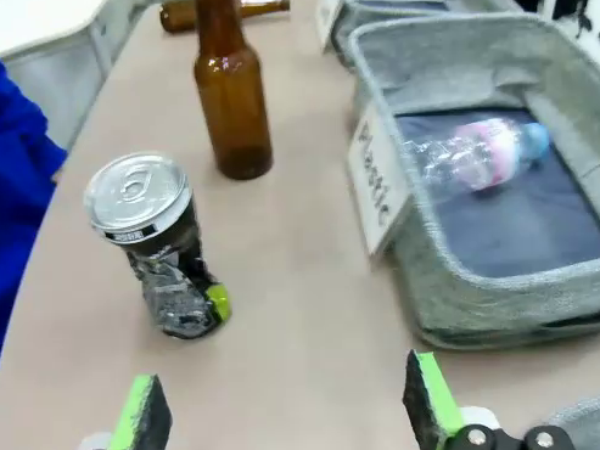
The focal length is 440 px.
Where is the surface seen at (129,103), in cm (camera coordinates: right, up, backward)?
(-20.3, 15.0, -49.5)

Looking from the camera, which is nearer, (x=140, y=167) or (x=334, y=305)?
(x=140, y=167)

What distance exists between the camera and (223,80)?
0.314 meters

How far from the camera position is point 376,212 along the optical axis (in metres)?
0.318

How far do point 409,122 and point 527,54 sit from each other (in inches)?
6.18

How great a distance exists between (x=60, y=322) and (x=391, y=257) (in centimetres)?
26.1

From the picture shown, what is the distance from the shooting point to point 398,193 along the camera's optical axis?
0.925 ft

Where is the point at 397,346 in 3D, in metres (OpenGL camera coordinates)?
(0.065, -0.079, -0.280)

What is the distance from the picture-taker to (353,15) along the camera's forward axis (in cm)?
45.0

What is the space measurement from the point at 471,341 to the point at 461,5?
568 millimetres

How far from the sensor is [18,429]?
0.242 m

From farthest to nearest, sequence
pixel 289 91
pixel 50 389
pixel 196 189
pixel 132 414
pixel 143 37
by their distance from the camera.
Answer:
pixel 143 37, pixel 289 91, pixel 196 189, pixel 50 389, pixel 132 414

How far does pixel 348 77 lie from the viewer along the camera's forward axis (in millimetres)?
499

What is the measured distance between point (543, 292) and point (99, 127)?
0.470 m

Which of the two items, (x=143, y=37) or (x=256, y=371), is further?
(x=143, y=37)

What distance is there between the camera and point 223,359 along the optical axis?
0.279 metres

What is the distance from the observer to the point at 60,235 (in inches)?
14.27

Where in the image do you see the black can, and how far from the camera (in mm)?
(160, 251), 211 mm
